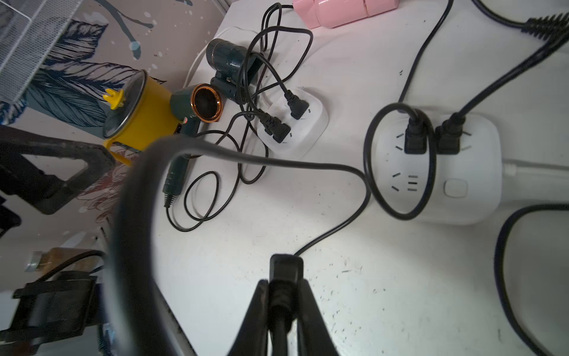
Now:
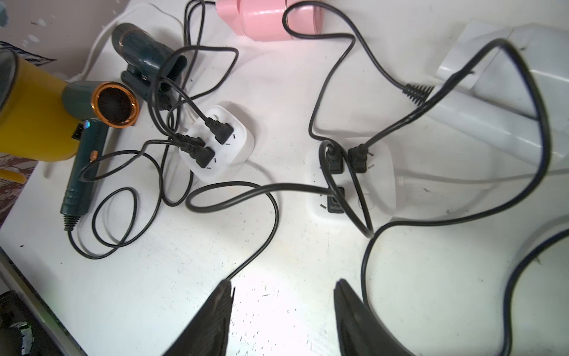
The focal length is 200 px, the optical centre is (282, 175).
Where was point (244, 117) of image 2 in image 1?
[318, 96]
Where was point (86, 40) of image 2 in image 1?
[186, 65]
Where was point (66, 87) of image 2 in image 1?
[172, 95]
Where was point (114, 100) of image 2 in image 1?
[205, 100]
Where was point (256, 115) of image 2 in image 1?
[329, 94]
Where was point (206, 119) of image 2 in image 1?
[286, 91]
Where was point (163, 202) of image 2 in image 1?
[240, 181]
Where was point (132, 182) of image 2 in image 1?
[216, 167]
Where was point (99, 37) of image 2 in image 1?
[194, 62]
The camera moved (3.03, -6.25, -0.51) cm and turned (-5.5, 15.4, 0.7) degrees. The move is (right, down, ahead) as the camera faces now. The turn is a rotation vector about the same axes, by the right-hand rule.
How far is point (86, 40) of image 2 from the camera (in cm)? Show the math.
Same point in image 1: (186, 65)
Lens distortion: small, but non-square pixels can throw off triangulation
Depth: about 51.3 cm
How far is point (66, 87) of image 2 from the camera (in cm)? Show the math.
Same point in image 1: (172, 95)
Lens distortion: small, but non-square pixels can throw off triangulation
Depth: about 36.7 cm
